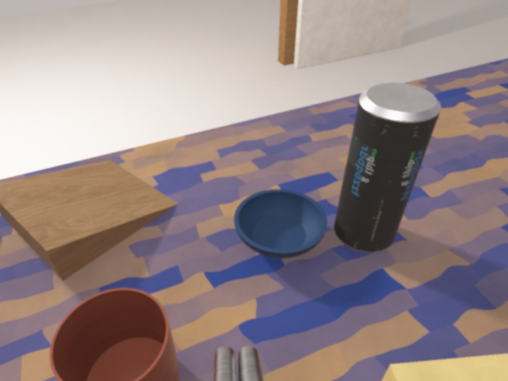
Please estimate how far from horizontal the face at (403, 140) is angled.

about 90 deg

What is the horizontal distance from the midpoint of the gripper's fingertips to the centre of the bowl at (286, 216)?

about 202 mm

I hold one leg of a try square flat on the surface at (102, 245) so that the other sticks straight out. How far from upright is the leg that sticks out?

about 90 deg

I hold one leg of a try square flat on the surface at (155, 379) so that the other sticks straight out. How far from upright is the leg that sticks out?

about 89 deg

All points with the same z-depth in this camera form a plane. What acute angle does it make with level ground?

about 51 deg

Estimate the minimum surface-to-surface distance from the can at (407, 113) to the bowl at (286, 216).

about 10 mm

